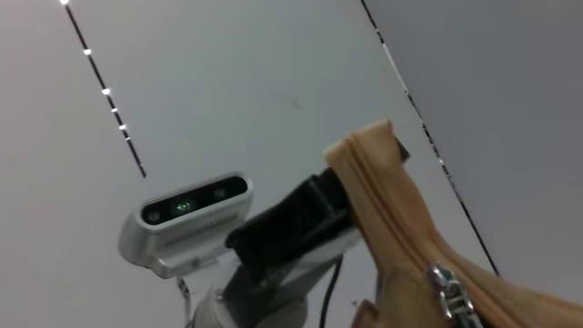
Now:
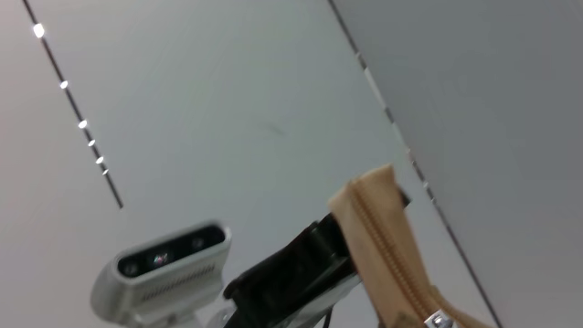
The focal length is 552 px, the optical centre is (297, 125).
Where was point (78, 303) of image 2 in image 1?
[101, 263]
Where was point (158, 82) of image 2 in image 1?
[179, 52]
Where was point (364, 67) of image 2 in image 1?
[382, 42]
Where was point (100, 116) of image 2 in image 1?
[122, 87]
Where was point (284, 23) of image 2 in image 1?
out of view
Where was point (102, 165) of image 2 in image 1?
[125, 132]
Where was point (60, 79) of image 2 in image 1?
[84, 46]
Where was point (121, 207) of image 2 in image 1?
[142, 173]
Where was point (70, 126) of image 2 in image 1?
[94, 92]
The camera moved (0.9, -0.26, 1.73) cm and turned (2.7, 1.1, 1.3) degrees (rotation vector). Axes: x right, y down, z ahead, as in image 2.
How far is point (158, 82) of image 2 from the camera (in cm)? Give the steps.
In image 1: (179, 52)
Lens distortion: small
Corrected for the turn = (179, 52) rotated by (-2.7, -1.1, -1.3) degrees = (167, 81)
Parallax in x = 167 - 158 = 9 px, too small to triangulate
Depth by eye ≈ 80.2 cm
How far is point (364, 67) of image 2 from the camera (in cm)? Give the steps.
In image 1: (382, 42)
Lens distortion: small
Corrected for the turn = (382, 42) rotated by (-2.7, -1.1, -1.3) degrees = (369, 67)
Parallax in x = 369 - 364 = 5 px, too small to triangulate
Depth by eye ≈ 87.8 cm
